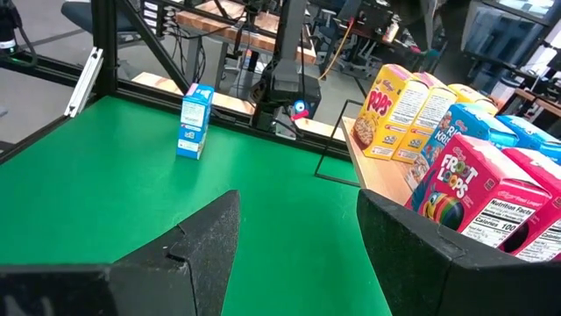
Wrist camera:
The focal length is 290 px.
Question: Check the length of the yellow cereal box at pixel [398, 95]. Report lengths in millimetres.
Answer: 133 millimetres

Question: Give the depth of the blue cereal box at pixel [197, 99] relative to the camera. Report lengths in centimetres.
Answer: 48.1 centimetres

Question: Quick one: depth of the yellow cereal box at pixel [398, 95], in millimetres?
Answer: 393 millimetres

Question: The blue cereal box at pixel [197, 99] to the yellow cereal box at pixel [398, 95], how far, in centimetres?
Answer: 31.5 centimetres

